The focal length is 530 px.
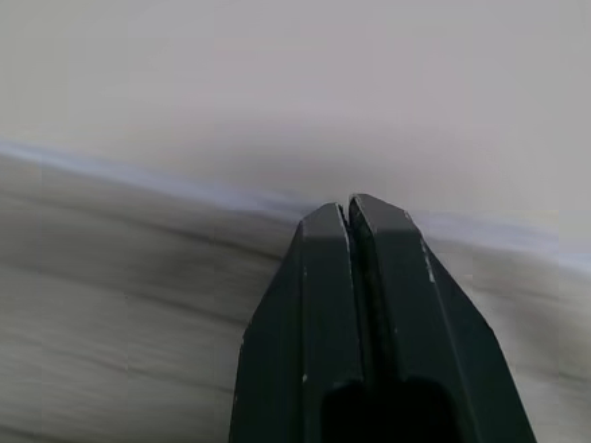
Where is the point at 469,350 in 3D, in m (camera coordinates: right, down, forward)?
(0.020, 0.015, 0.063)

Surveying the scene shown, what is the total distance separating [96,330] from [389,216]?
0.178 ft

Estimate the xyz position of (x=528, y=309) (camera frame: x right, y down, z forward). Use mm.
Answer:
(41, 15, 94)

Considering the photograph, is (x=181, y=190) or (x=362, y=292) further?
(x=181, y=190)

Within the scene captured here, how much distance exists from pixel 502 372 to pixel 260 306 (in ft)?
0.097

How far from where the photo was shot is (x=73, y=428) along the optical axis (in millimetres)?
82

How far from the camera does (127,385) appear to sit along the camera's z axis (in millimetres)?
86

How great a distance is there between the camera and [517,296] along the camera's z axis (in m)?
0.095

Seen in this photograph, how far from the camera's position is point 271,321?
0.216 ft

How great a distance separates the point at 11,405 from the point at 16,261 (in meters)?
0.029

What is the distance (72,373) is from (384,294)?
0.179ft

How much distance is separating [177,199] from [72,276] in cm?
2.4

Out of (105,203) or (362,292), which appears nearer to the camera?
(362,292)

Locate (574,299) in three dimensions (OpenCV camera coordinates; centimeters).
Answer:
(4.8, 1.3, 9.3)

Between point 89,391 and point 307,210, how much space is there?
49 millimetres

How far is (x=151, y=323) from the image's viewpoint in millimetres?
95

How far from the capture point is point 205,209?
10.4 cm

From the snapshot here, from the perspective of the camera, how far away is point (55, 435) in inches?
3.22

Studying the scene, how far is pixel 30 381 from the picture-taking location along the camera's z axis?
3.41 inches

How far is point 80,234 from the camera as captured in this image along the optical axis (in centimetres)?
10.3
